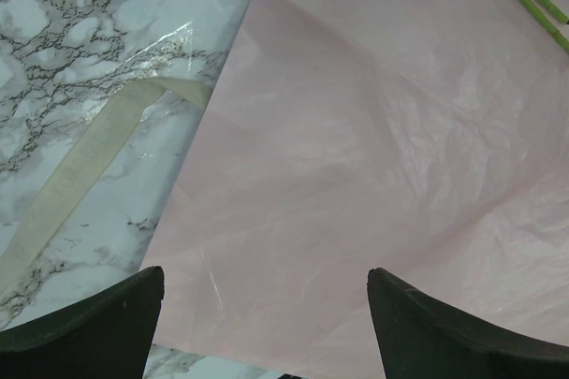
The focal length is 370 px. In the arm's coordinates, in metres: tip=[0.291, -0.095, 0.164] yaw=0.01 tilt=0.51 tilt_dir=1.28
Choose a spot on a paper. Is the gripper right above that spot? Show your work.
Paper: at (396, 136)
Going straight down, the gripper lands at: (240, 181)
Offset right in the image ≈ 0.124 m
Offset up in the image ≈ 0.031 m
Image right, in the arm's axes = (cos(yaw), sin(yaw)) = (cos(0.01), sin(0.01)) = (1.000, 0.010)
Image up, in the arm's axes = (-sin(yaw), cos(yaw)) = (-0.010, 1.000)
Move = offset right × image right + offset up × image up = 0.124 × (1.000, 0.010) + 0.031 × (-0.010, 1.000) = (0.124, 0.032) m
Goal = tip + move = (0.291, -0.095) + (0.124, 0.032) = (0.415, -0.063) m
Length of the move = √(0.124² + 0.032²) = 0.128 m
Lined up (within 0.02 m)? 0.128 ≥ 0.02, so no
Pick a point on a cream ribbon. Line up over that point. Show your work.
Cream ribbon: at (86, 161)
Going straight down, the gripper lands at: (240, 181)
Offset right in the image ≈ -0.110 m
Offset up in the image ≈ 0.020 m
Image right, in the arm's axes = (cos(yaw), sin(yaw)) = (cos(0.01), sin(0.01)) = (1.000, 0.010)
Image up, in the arm's axes = (-sin(yaw), cos(yaw)) = (-0.010, 1.000)
Move = offset right × image right + offset up × image up = -0.110 × (1.000, 0.010) + 0.020 × (-0.010, 1.000) = (-0.110, 0.019) m
Goal = tip + move = (0.291, -0.095) + (-0.110, 0.019) = (0.181, -0.076) m
Length of the move = √((-0.110)² + 0.019²) = 0.112 m
Lined up to begin with (within 0.02 m)? 0.112 ≥ 0.02, so no
